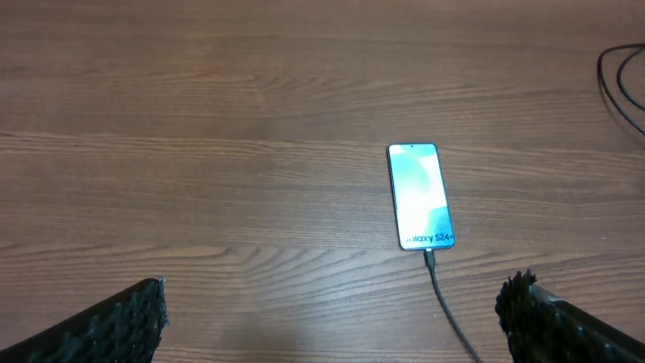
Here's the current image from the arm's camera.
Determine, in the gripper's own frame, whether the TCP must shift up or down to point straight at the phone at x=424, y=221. Down.
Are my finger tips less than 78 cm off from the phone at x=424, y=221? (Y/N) Y.
